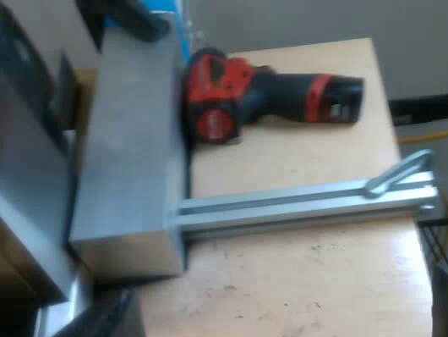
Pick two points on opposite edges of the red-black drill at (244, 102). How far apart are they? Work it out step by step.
Real size ≈ 18.0 cm
Edge pixels: (184, 90), (345, 122)
Apparent size = √((345 - 184)² + (122 - 90)²) = 164 px
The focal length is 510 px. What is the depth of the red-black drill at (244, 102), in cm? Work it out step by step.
Depth = focal length · real size / apparent size = 510 · 18.0 / 164 = 56.0 cm
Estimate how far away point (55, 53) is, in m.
0.591
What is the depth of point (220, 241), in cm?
50.5
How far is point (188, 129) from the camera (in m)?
0.574
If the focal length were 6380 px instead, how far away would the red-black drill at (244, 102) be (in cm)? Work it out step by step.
Depth = focal length · real size / apparent size = 6380 · 18.0 / 164 = 700.2 cm
